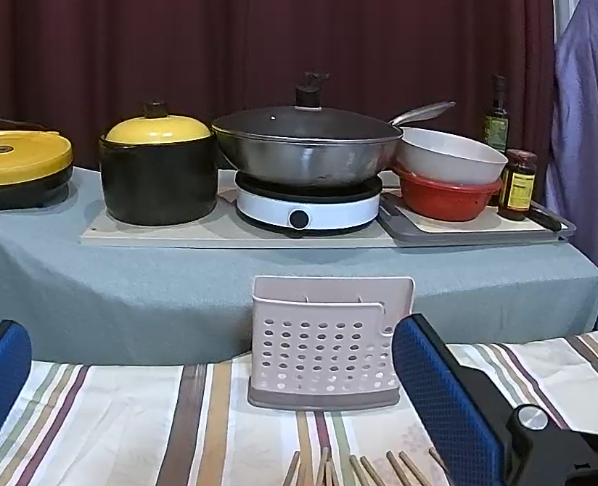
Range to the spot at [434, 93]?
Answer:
110.2 centimeters
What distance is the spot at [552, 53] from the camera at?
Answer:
91.6 centimeters
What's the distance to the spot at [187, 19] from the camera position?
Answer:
96.1 centimeters
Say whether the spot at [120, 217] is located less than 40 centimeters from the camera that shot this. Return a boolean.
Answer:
false
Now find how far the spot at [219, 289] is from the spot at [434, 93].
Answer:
81.3 centimeters
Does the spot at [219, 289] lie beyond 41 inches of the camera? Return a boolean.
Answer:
false
